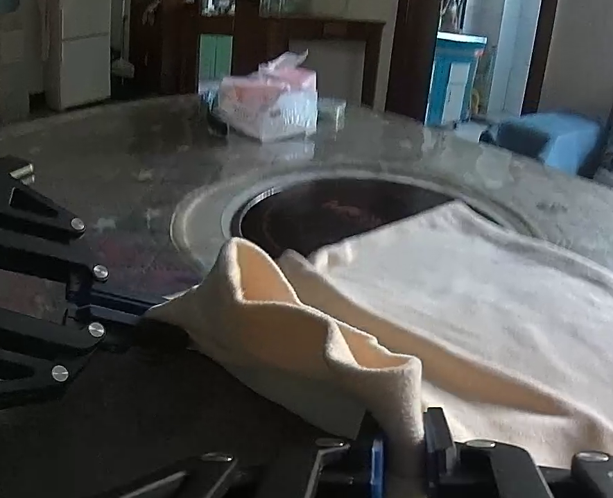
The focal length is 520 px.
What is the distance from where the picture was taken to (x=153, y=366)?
26.2cm

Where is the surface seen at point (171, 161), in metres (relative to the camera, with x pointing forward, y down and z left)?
(0.577, -0.101, 0.157)

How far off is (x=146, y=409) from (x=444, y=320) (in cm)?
17.9

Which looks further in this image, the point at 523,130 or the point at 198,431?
the point at 523,130

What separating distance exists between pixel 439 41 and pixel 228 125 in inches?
110.53

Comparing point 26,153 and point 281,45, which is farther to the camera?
point 281,45

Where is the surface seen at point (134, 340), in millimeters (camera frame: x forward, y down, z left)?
(232, 41, 82)

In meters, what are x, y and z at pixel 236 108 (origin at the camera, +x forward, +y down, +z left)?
(0.669, -0.186, 0.098)

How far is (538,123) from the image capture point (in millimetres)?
1523

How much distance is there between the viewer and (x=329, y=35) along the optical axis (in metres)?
2.466

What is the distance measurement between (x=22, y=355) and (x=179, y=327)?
0.079 m

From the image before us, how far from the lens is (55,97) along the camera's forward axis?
3.995 meters

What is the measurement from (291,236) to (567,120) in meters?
1.665

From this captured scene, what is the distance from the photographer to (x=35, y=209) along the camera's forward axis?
0.752 ft

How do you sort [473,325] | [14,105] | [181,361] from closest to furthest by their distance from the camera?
1. [181,361]
2. [473,325]
3. [14,105]

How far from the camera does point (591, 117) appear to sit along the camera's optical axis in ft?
5.881

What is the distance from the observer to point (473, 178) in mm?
566

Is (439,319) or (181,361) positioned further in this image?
(439,319)

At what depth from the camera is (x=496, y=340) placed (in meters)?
0.283

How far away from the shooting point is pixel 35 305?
30.9cm

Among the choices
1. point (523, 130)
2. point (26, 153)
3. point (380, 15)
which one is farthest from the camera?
point (380, 15)

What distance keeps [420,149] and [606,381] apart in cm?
46.5

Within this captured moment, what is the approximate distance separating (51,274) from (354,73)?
2775 millimetres
